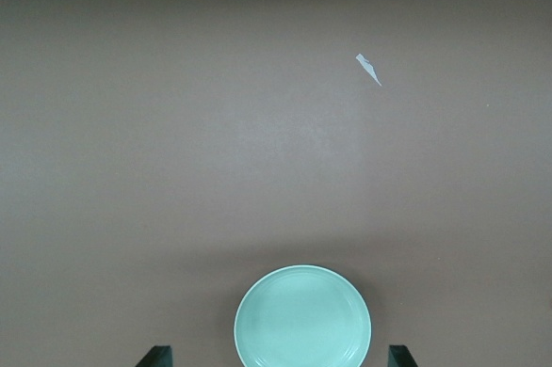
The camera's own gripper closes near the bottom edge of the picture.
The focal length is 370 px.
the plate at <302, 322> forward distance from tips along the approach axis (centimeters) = 36.8
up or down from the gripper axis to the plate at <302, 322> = down
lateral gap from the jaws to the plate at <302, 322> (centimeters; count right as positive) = 0.7
